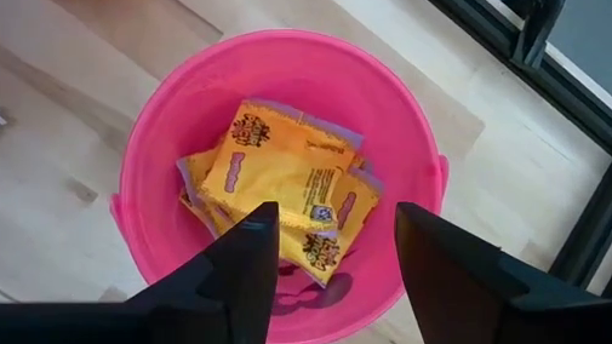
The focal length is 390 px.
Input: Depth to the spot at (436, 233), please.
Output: approx. 8.5 cm
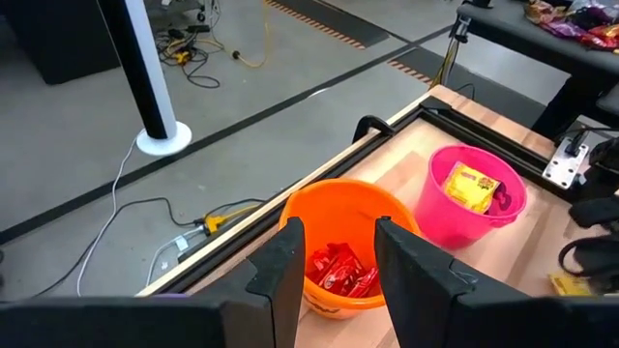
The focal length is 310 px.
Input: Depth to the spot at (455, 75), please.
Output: approx. 264.7 cm
